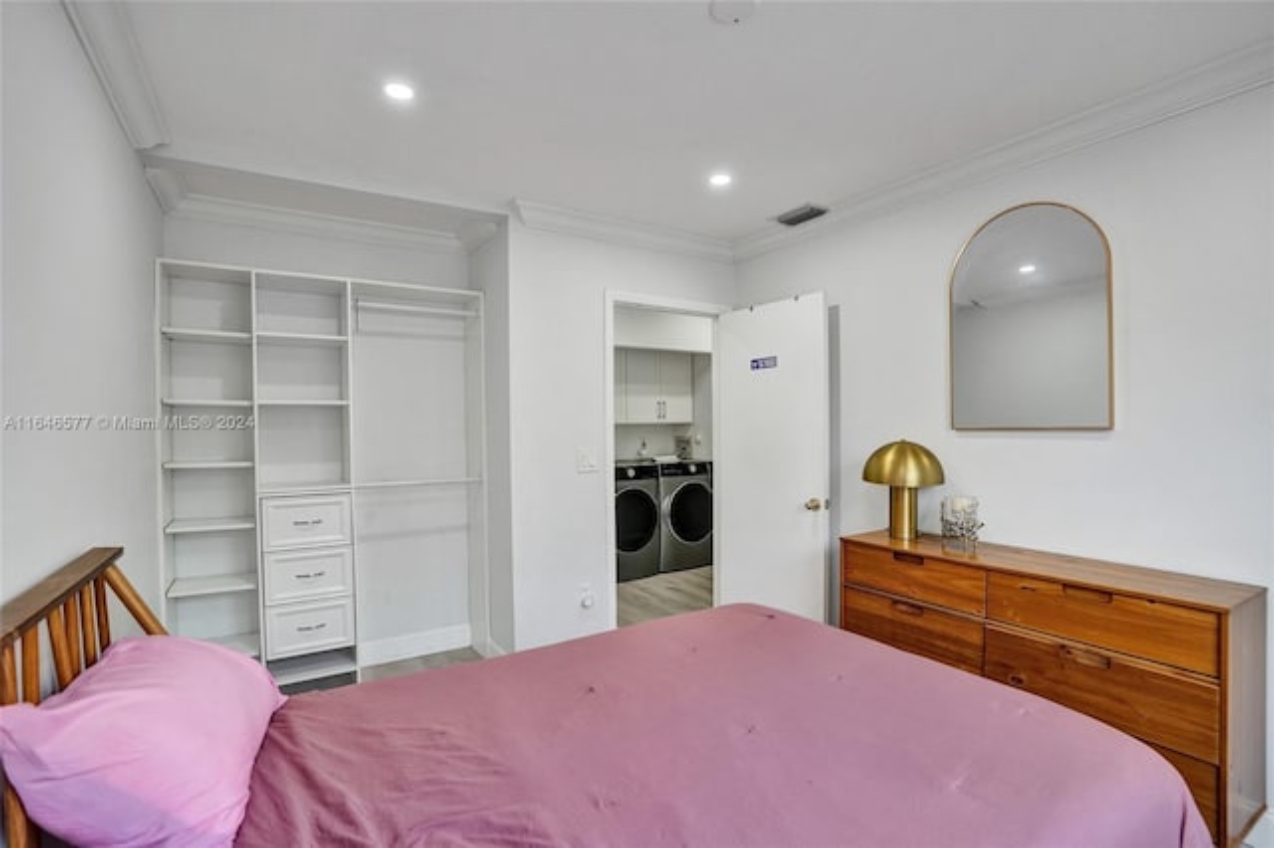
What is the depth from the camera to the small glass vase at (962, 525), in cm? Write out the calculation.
Edges: (962, 496), (962, 553)
True span across the line of sight ≈ 24.2 cm
Span in the image = 553 - 496 = 57 px
Focal length ≈ 620 px
Distance = focal length * true span / span in the image = 620 * 24.2 / 57 = 263.2 cm
